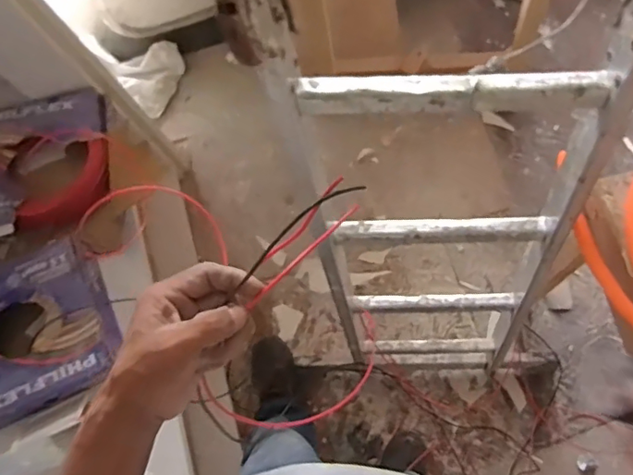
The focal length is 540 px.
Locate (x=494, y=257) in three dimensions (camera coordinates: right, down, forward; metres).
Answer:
(0.484, 0.052, 1.395)

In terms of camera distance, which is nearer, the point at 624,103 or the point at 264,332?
the point at 624,103

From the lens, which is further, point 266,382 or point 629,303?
point 266,382

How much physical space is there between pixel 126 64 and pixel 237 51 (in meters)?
1.496

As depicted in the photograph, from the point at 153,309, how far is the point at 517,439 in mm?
1148

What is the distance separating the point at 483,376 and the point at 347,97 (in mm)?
1014

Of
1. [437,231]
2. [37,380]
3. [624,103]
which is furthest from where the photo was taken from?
[37,380]

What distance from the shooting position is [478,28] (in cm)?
156.2

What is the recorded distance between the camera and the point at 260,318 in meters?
1.501

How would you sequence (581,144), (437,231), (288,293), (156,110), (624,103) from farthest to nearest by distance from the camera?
(156,110) > (288,293) > (437,231) > (581,144) > (624,103)

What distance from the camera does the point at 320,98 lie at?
1.736ft

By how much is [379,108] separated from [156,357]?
29.6 centimetres

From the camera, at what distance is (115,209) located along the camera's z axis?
43.75 inches

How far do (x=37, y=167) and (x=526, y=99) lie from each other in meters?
1.039

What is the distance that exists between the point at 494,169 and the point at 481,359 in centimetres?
53.8

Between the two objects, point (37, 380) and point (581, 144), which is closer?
point (581, 144)

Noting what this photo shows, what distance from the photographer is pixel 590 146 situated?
536 millimetres

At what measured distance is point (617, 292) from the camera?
0.631 m

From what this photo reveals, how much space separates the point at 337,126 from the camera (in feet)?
5.253

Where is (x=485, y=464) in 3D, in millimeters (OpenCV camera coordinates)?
(425, 564, 1296)

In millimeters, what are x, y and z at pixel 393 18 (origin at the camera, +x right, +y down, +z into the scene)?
(216, -593, 1450)

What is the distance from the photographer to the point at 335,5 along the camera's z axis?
4.703 feet

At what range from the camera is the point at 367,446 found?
1354mm
